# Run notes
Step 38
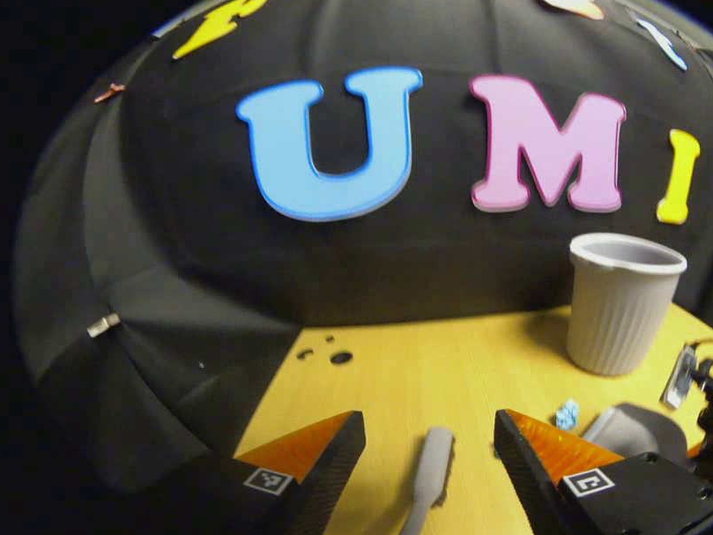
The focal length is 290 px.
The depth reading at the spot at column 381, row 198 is 0.442 m.
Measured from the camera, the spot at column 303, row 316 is 0.622 m away.
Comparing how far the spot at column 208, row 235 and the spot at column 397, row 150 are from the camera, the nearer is the spot at column 397, row 150.
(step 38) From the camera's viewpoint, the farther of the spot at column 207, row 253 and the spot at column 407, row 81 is the spot at column 207, row 253.
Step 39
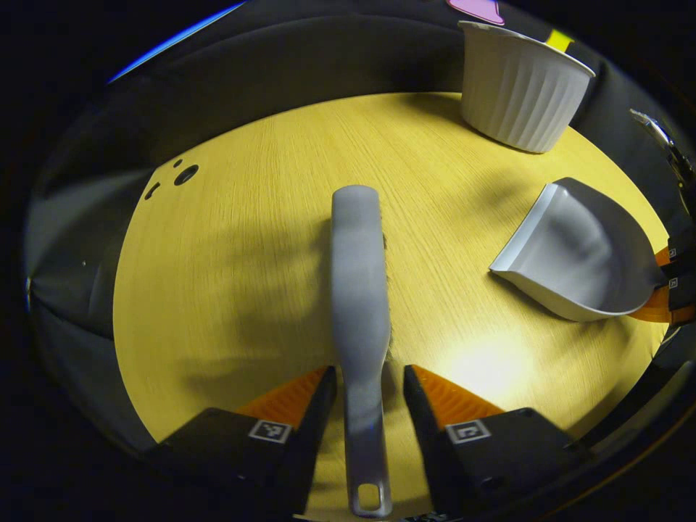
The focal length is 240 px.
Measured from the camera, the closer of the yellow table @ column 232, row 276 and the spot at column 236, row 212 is the yellow table @ column 232, row 276.
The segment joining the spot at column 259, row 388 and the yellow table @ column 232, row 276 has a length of 0.122 m.
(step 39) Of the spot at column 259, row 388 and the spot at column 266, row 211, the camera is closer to the spot at column 259, row 388.
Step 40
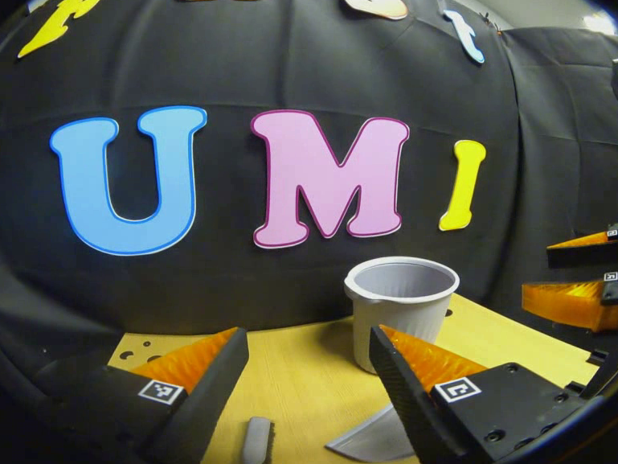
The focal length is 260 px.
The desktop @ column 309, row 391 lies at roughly 0.459 m from the camera.
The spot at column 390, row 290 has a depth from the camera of 0.579 m.
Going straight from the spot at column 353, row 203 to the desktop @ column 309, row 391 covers 0.478 m.
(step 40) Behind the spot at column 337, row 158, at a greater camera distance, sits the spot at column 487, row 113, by 0.079 m.
